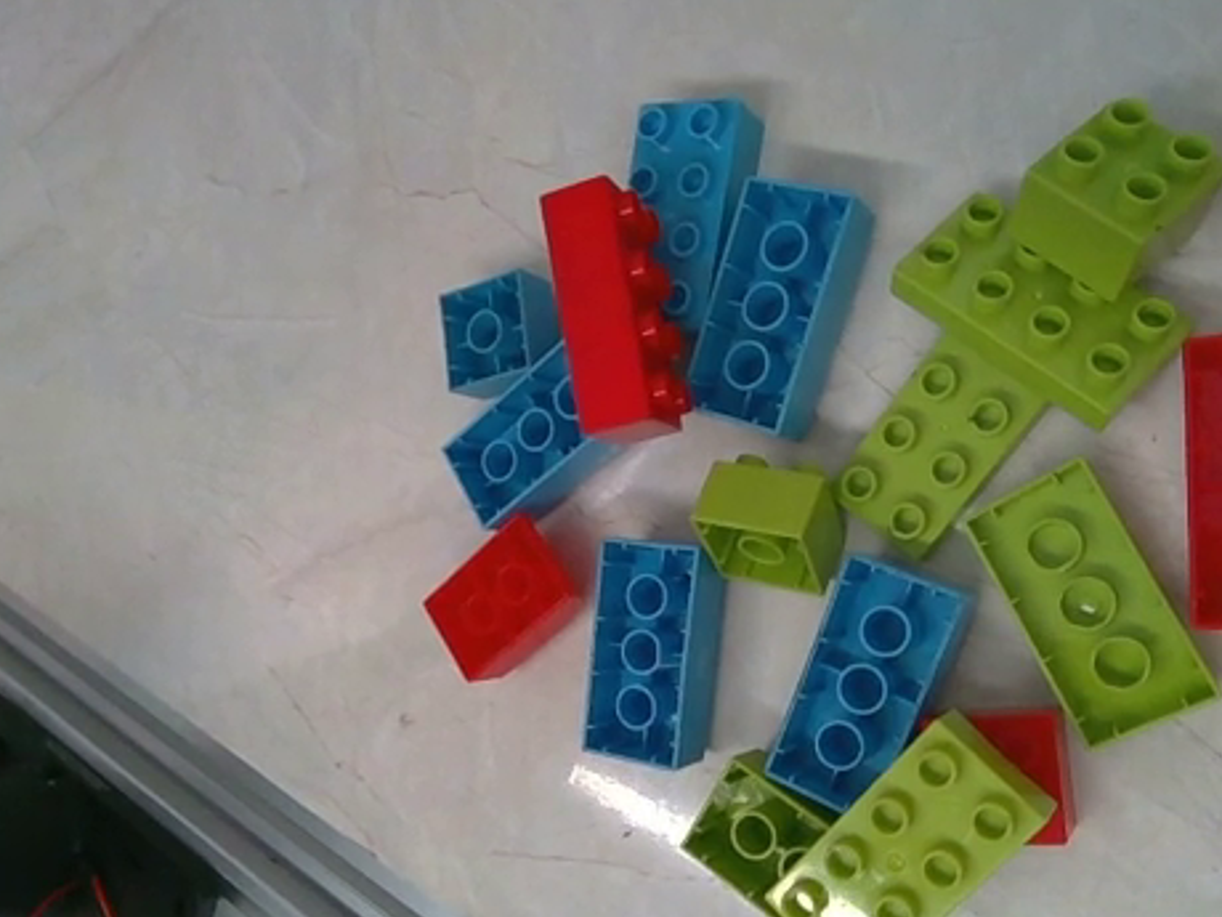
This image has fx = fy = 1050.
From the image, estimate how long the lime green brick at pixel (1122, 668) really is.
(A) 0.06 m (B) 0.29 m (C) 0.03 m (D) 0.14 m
(A)
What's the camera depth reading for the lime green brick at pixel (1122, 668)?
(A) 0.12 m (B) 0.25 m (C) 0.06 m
(B)
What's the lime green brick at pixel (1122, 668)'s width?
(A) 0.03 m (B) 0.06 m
(A)
